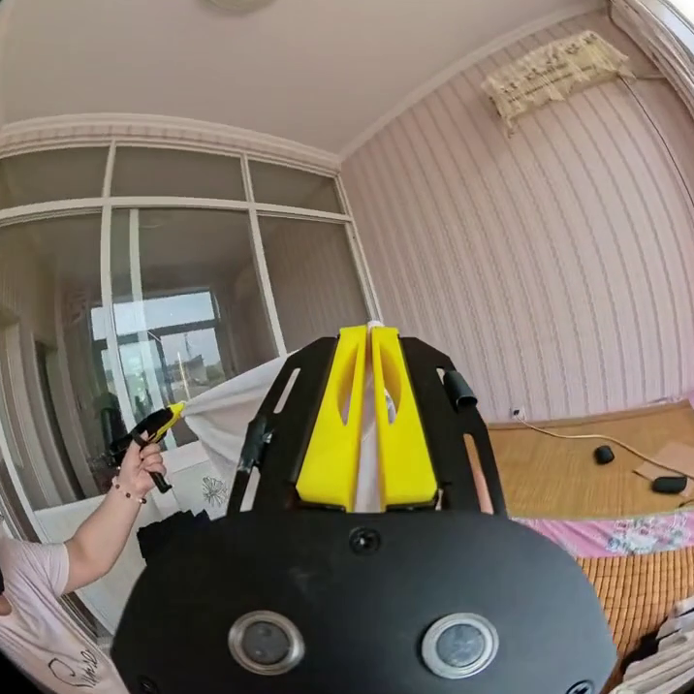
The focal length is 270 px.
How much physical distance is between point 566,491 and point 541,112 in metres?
2.231

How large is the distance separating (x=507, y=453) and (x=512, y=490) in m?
0.353

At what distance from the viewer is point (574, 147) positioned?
3.277 feet

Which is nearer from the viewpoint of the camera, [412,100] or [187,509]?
[187,509]

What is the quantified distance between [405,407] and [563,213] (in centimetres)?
191.8

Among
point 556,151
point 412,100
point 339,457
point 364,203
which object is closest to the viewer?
point 339,457

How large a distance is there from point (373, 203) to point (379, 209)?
0.335ft

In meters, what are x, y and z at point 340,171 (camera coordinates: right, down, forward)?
(-0.088, -1.785, 2.406)

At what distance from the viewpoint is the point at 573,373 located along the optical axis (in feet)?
4.651

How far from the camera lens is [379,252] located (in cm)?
233.4

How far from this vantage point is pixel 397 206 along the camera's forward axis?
6.797ft

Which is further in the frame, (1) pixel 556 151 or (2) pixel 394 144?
(2) pixel 394 144

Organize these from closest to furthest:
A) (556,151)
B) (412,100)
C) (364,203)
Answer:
(556,151)
(412,100)
(364,203)

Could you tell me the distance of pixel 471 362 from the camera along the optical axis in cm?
197.2

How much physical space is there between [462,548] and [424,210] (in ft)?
7.400

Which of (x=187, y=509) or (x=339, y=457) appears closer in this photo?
(x=339, y=457)

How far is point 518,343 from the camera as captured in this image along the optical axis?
166.4cm

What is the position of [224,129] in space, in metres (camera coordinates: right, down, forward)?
(-1.011, -1.686, 1.593)

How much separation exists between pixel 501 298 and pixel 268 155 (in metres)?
2.193

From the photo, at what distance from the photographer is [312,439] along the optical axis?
7.3 centimetres

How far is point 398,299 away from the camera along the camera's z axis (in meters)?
2.322

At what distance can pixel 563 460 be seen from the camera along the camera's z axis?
1.094 m

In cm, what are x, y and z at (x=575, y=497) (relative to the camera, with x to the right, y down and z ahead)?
(99.8, 70.2, 83.4)
